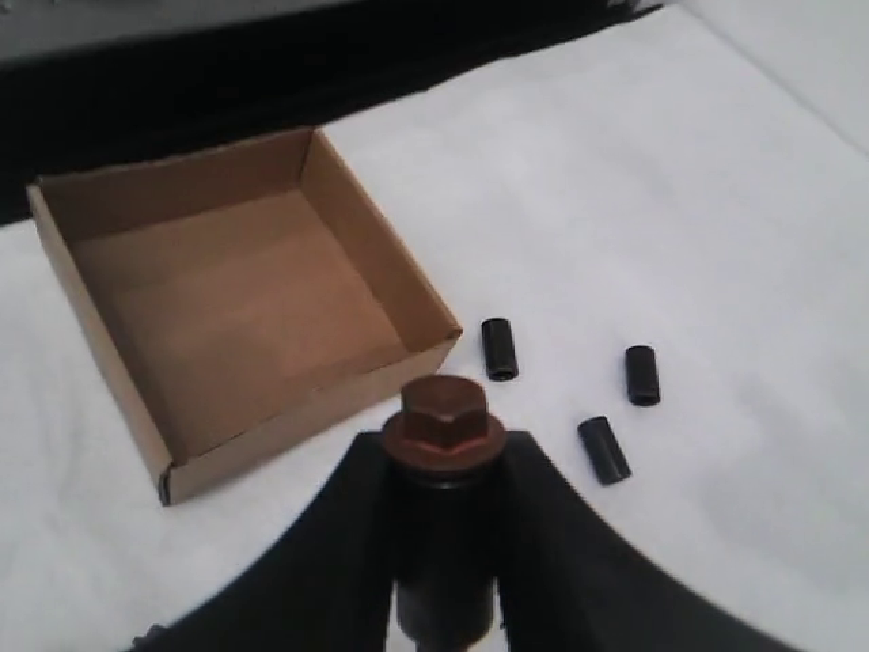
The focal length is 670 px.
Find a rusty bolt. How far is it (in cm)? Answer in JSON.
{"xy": [441, 414], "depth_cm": 10.3}
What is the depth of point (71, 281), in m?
0.308
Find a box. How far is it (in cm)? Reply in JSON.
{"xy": [409, 279], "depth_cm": 37.9}
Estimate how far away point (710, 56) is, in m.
0.735
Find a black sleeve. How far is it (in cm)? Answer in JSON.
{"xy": [604, 451], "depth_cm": 38.0}
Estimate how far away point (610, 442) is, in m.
0.382
